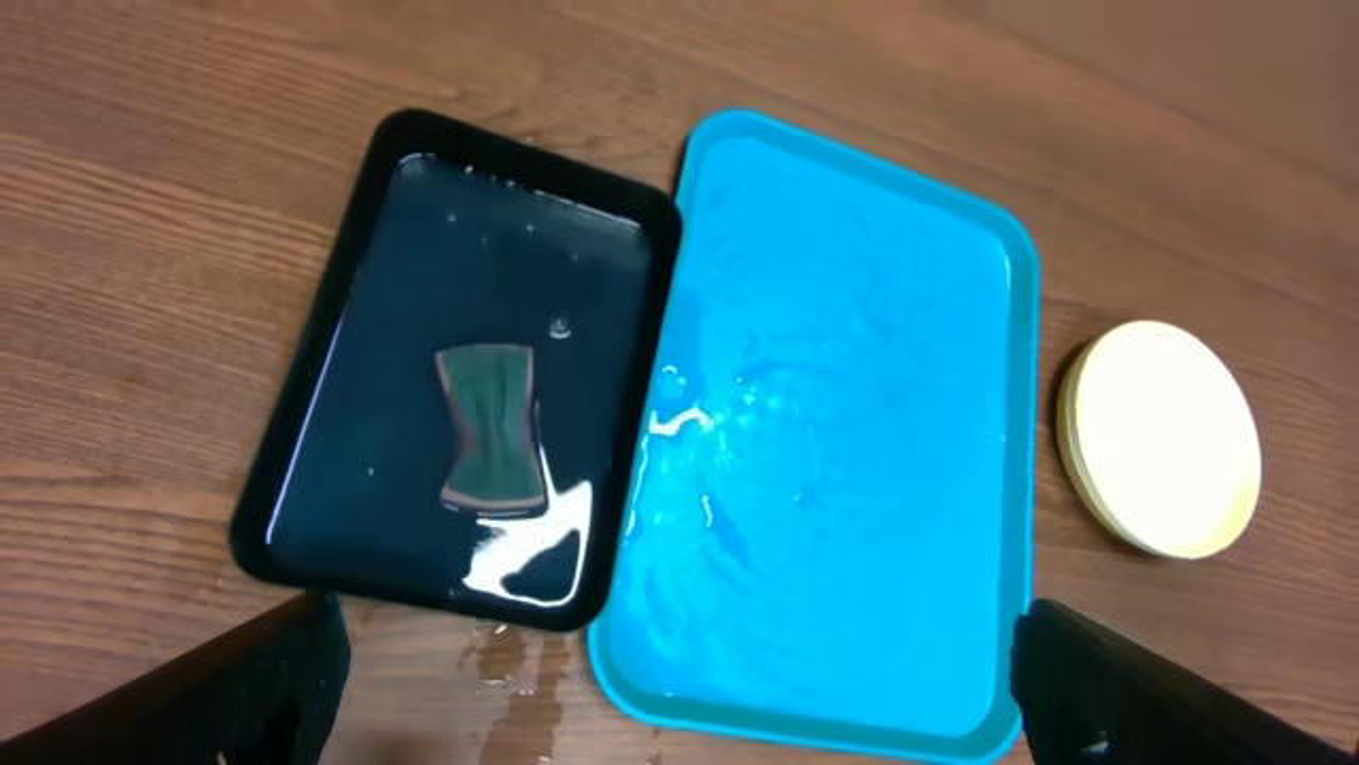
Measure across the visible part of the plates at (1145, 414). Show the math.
Actual size ≈ 18.7 cm
Edge pixels: (1105, 334), (1214, 553)
Apparent size = sqrt((1214 - 1105)^2 + (553 - 334)^2) = 245 px
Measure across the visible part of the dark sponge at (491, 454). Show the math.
Actual size ≈ 9.8 cm
Edge pixels: (488, 344), (494, 516)
Apparent size = sqrt((494 - 488)^2 + (516 - 344)^2) = 172 px
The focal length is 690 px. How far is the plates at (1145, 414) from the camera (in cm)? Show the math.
Distance = focal length * actual size / apparent size = 690 * 18.7 / 245 = 52.7 cm
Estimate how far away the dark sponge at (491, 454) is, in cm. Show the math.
Distance = focal length * actual size / apparent size = 690 * 9.8 / 172 = 39.3 cm
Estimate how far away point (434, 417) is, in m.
0.39
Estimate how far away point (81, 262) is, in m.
0.36
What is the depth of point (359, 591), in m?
0.36
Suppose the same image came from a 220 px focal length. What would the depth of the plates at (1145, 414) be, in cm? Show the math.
Distance = focal length * actual size / apparent size = 220 * 18.7 / 245 = 16.8 cm
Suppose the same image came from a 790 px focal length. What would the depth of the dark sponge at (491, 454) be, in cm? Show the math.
Distance = focal length * actual size / apparent size = 790 * 9.8 / 172 = 45.0 cm
